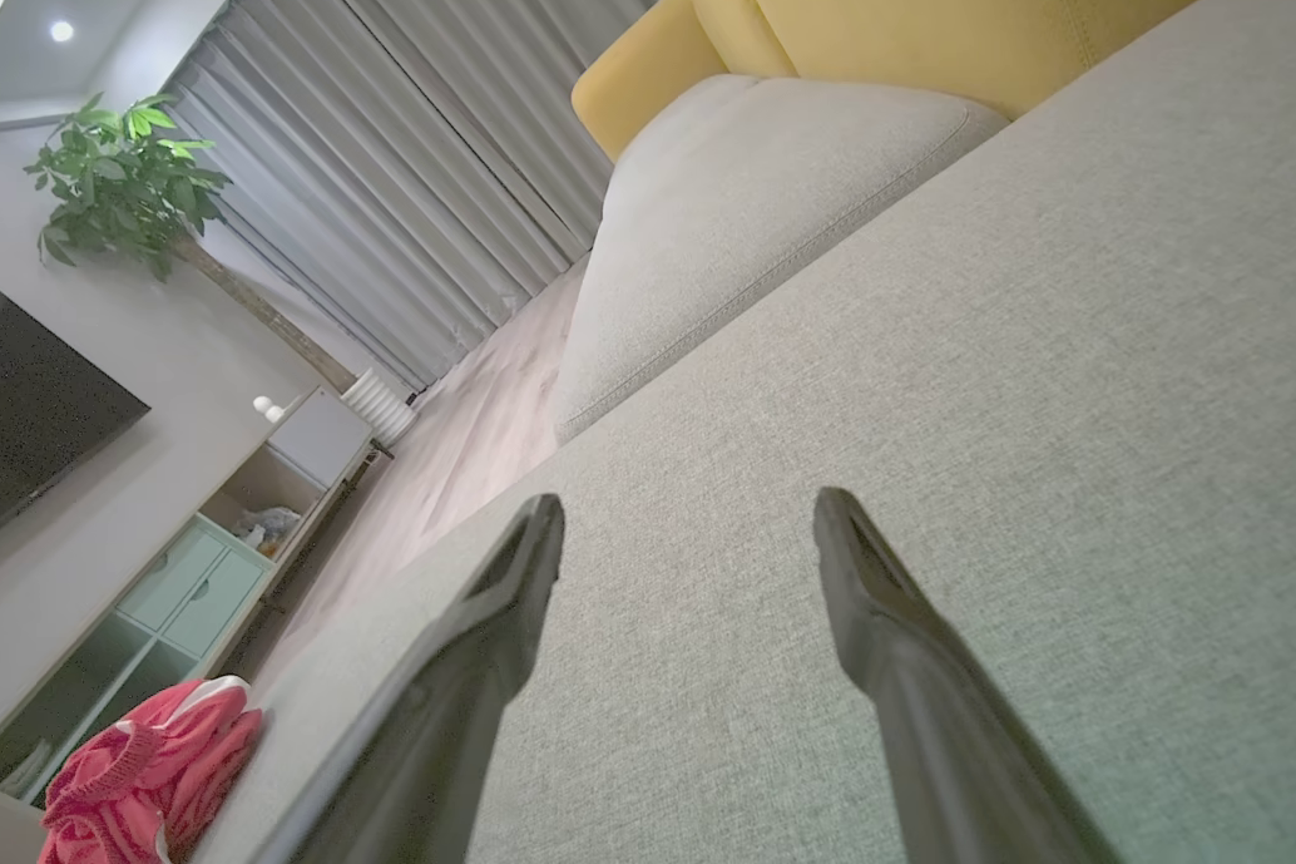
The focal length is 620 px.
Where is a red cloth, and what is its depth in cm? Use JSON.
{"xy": [141, 786], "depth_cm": 41.6}
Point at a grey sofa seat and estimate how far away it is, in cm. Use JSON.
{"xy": [1121, 366], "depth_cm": 19.2}
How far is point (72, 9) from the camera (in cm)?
263.1
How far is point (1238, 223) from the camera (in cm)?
20.0
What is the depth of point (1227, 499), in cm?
15.0
